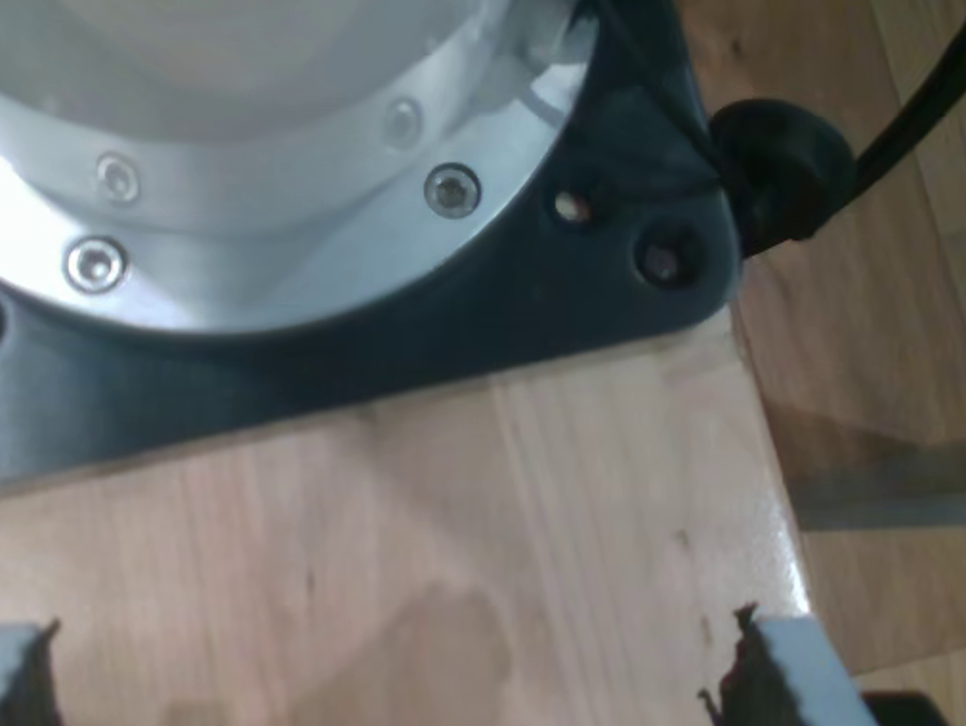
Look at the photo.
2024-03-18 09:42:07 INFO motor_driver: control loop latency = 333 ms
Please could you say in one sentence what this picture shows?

It shows a close view from above of a round metal base mounted on a dark plate on a pale wooden surface, with a black cable beside it.

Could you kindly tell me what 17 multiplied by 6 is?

It is 102.

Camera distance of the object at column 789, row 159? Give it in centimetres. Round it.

Depth: 19 cm.

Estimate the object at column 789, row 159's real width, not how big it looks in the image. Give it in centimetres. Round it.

My estimate is 2 cm.

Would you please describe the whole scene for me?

A shiny, round silver metal base is fixed with screws to a dark plate that sits on a light wooden surface. A black cable with a thick, rounded black part runs past the plate's right side, with wooden flooring visible beyond. The tips of two gripper fingers show at the bottom edge.

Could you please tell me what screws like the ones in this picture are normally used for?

They are normally used to fasten parts firmly together.

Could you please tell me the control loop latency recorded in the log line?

333 ms

